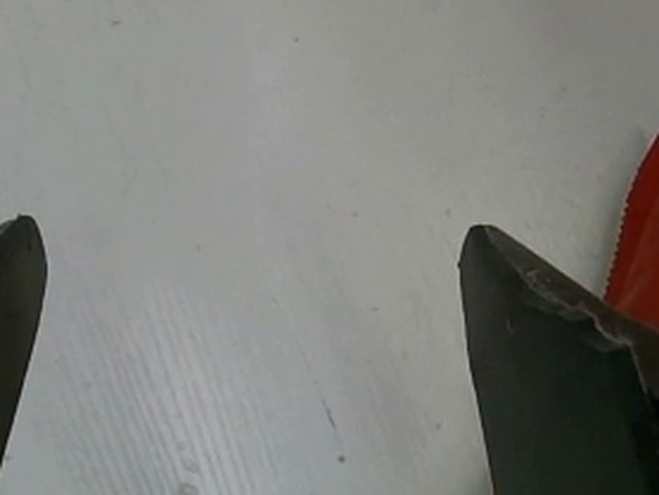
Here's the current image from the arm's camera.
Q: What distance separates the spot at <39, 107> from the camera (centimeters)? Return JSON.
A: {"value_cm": 35.4}
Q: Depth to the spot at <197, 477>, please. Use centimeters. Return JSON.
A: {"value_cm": 33.3}
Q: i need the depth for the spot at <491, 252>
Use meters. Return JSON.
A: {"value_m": 0.135}
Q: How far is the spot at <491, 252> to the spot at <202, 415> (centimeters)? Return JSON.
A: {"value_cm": 21.9}
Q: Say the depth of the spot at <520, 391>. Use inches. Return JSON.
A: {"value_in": 4.6}
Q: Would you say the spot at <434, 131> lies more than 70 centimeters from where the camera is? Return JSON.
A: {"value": false}
